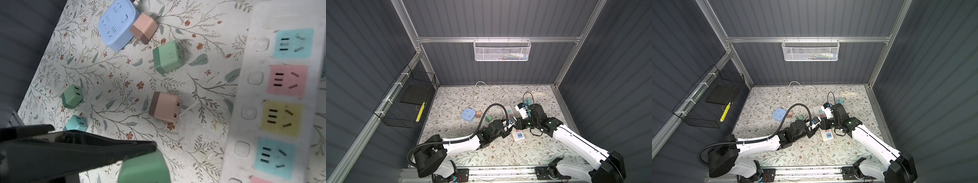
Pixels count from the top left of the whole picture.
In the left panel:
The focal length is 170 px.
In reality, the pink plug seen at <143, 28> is 4.4cm wide.
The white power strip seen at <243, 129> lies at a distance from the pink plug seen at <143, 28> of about 25.0cm.
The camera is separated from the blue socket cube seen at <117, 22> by 37.1cm.
